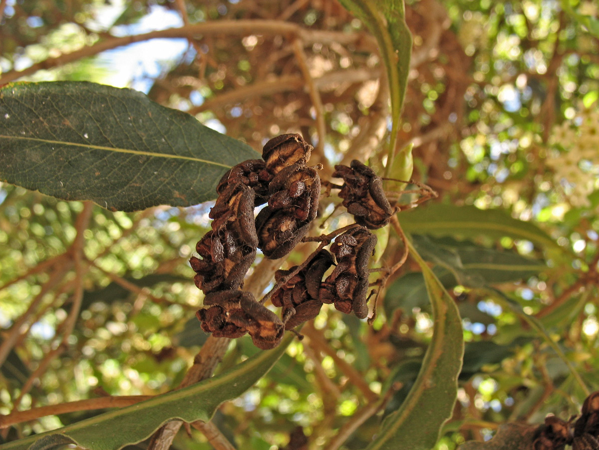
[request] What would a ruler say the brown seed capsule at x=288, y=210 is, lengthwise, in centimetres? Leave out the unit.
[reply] 2.2
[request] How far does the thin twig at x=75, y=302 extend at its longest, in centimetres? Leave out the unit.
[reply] 8.5
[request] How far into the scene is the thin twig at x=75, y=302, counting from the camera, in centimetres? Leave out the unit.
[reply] 28.4
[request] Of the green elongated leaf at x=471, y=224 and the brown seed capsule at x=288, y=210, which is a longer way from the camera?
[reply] green elongated leaf
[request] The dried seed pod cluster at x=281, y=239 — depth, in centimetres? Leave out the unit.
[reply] 16.6
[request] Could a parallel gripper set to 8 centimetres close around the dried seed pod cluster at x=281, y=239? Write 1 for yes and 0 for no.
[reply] 1
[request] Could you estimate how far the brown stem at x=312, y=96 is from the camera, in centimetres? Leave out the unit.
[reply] 25.1
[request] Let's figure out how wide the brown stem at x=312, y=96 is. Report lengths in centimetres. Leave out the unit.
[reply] 0.3
